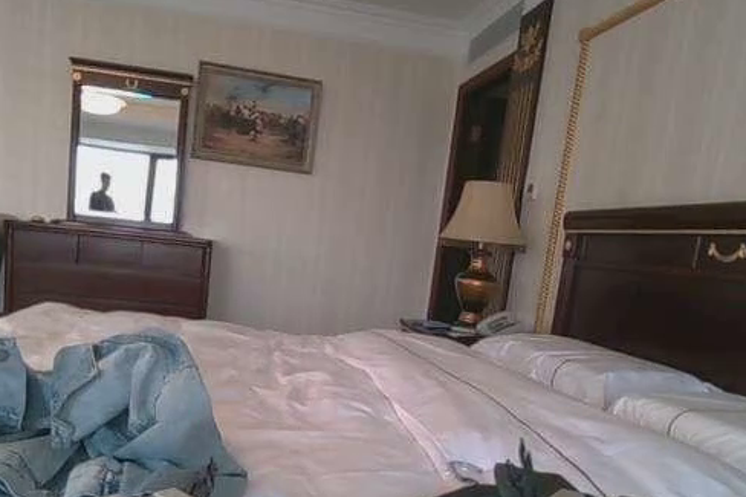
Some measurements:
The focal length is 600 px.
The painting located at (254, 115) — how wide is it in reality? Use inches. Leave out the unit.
30.5
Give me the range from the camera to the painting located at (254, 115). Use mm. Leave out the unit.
3913
